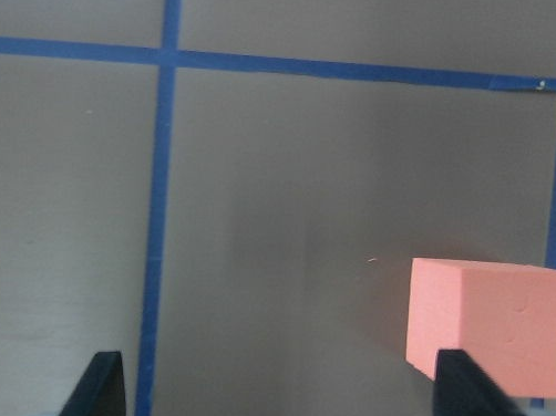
> State the distance between the gripper fingertips and the orange block @ (x=498, y=311).
[A] 0.146 metres
[B] 0.294 metres
A
